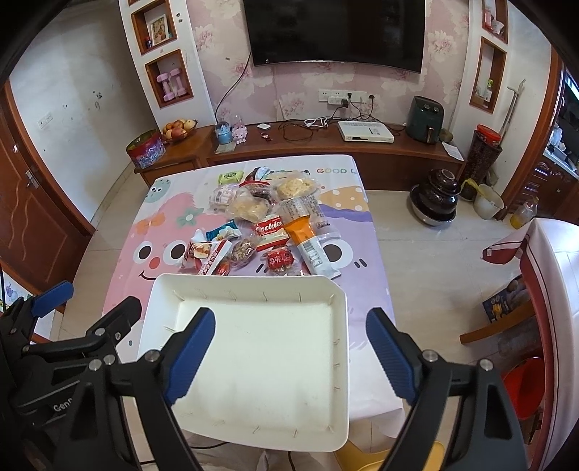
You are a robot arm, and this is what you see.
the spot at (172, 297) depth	37 cm
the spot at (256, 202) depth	48 cm
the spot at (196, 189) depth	58 cm
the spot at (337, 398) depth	26 cm
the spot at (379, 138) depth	113 cm
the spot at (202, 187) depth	58 cm
